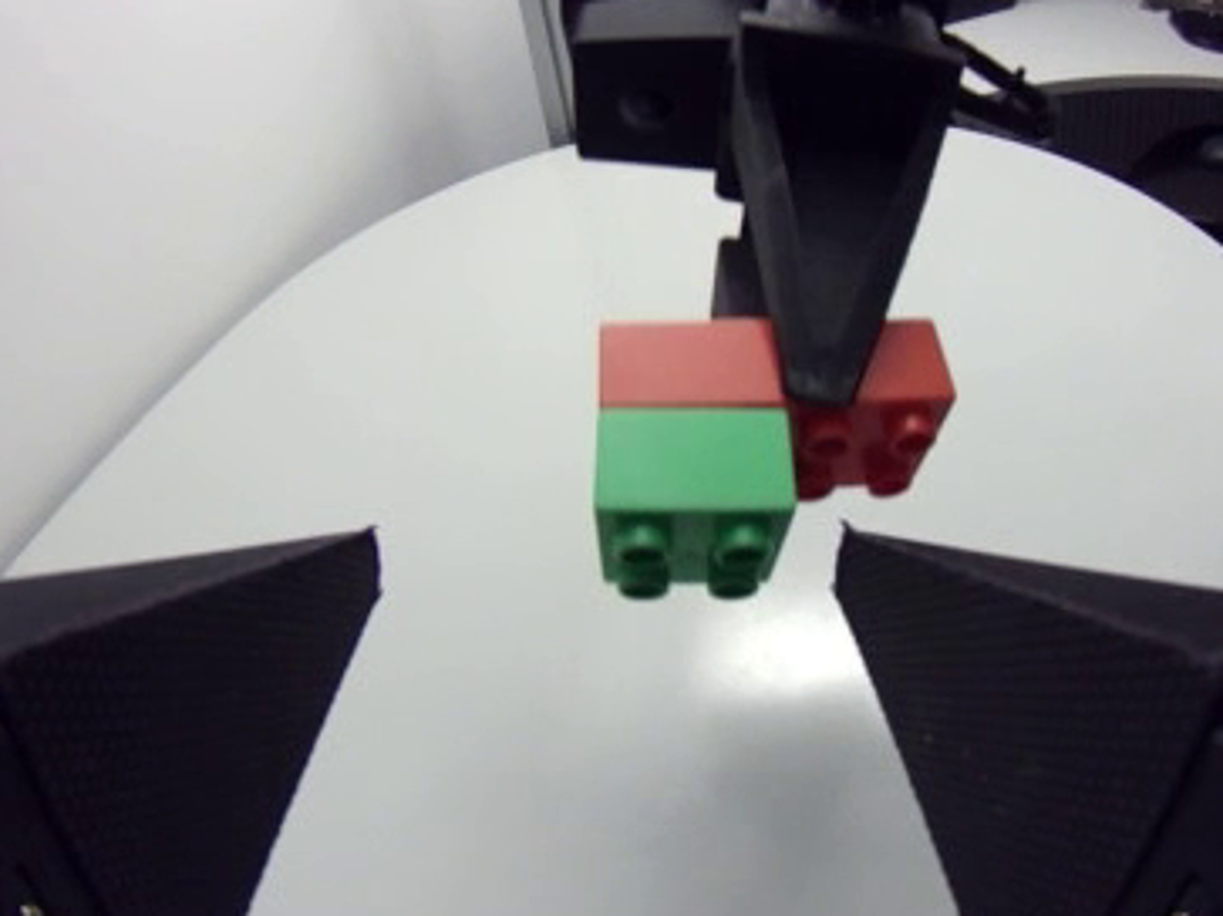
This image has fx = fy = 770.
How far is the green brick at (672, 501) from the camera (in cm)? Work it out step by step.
Physical size ≈ 3.0 cm
Edge pixels: (594, 501), (793, 501)
Size in pixels = 793 − 594 = 199 px
Distance = focal length × physical size ÷ size in pixels = 770 × 3.0 ÷ 199 = 11.6 cm
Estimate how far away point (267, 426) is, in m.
0.57
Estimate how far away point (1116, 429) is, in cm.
39.7
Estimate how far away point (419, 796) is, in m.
0.31
